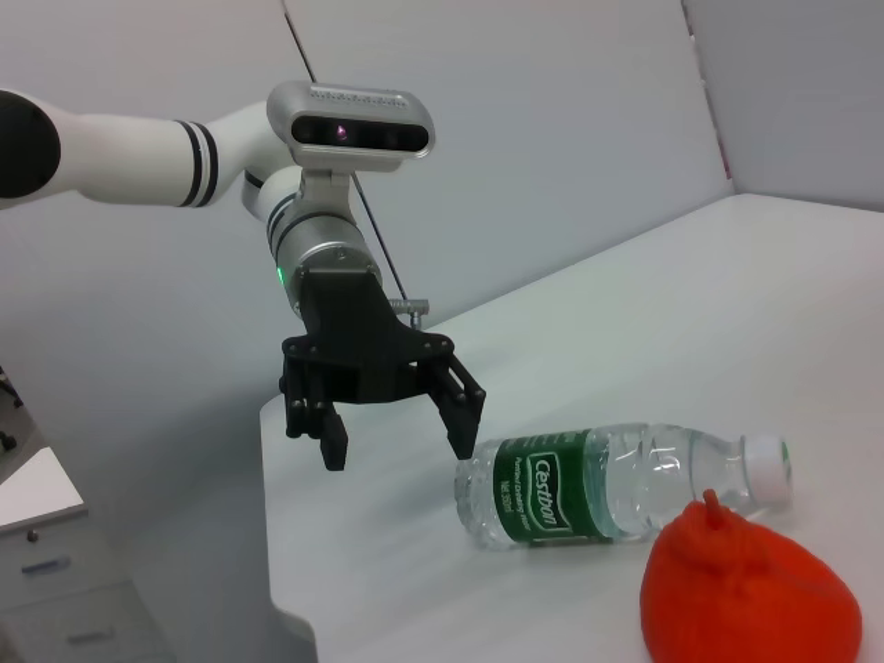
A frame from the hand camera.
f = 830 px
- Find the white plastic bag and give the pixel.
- There isn't a white plastic bag in this view.
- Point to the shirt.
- I can't find the shirt in this picture.
- How far does the camera sit from the bottle at 609,485? Use metres. Answer in a sentence.
- That's 0.433 meters.
